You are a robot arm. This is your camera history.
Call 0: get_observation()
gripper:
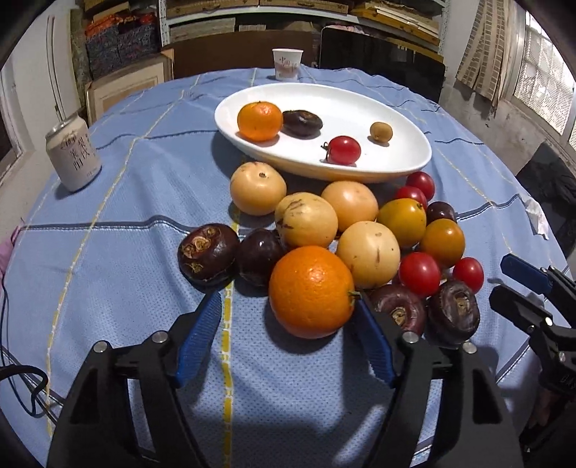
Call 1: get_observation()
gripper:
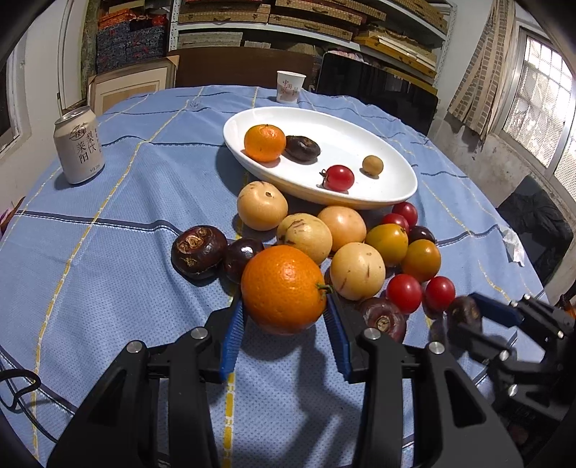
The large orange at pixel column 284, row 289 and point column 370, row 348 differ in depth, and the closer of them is point column 370, row 348.
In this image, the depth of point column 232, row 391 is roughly 10 centimeters.
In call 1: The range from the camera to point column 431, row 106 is 122 centimeters.
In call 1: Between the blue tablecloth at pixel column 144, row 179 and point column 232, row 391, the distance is 22 centimeters.
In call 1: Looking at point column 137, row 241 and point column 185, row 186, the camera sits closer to point column 137, row 241.
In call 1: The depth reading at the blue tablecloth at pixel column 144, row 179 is 20 centimeters.
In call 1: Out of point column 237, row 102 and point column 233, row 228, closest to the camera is point column 233, row 228.
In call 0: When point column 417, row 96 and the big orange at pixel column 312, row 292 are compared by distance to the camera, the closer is the big orange at pixel column 312, row 292.
